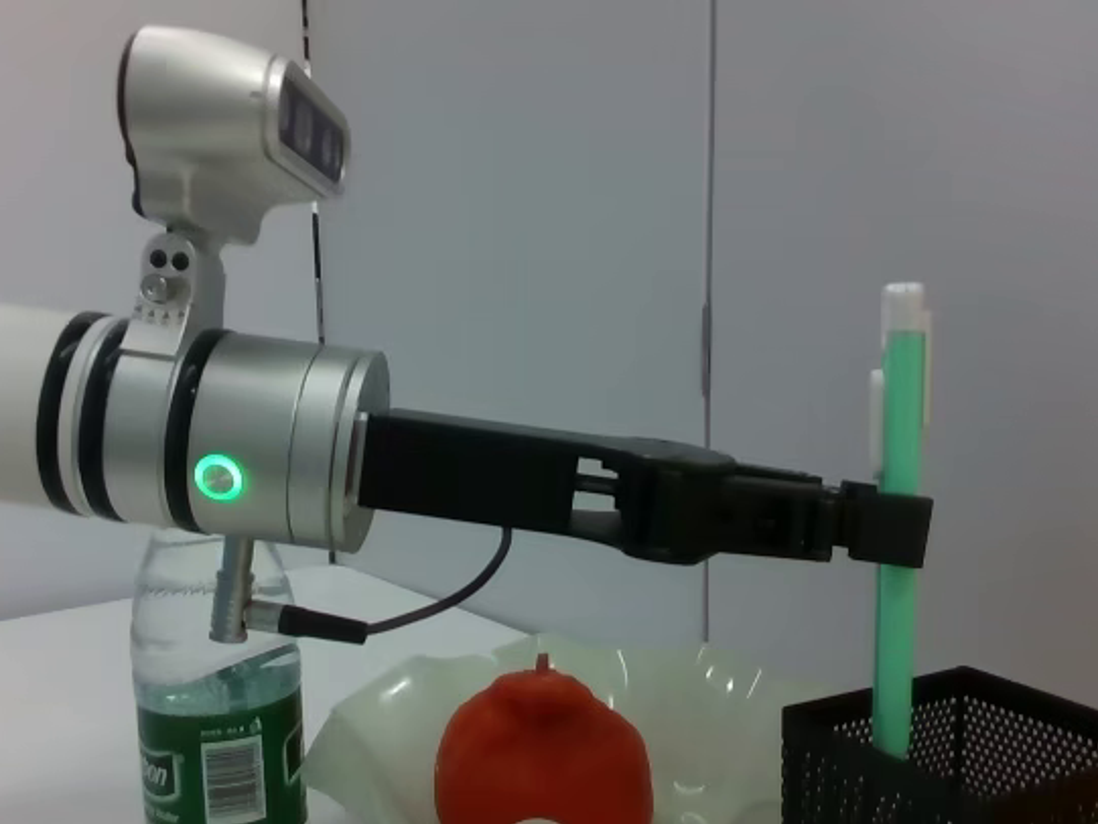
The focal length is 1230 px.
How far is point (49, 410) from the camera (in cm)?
32.9
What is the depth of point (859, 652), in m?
0.589
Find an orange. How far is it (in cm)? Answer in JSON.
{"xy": [542, 768], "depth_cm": 46.3}
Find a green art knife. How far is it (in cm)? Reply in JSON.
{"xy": [906, 417], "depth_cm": 32.4}
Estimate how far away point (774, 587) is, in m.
0.625
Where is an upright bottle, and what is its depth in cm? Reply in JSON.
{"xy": [220, 764], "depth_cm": 43.0}
